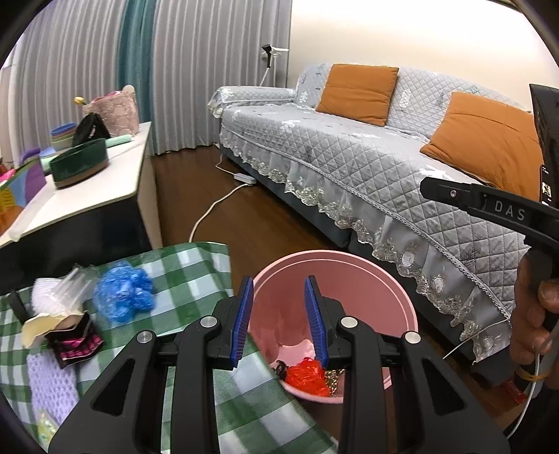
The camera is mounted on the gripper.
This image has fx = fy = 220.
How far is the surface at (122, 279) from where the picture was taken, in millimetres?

200 mm

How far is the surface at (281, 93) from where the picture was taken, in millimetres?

1575 mm

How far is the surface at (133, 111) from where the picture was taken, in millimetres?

583 mm

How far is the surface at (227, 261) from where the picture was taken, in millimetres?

328 mm

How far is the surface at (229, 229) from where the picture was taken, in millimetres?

877 mm

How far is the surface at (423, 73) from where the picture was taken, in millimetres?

752 mm

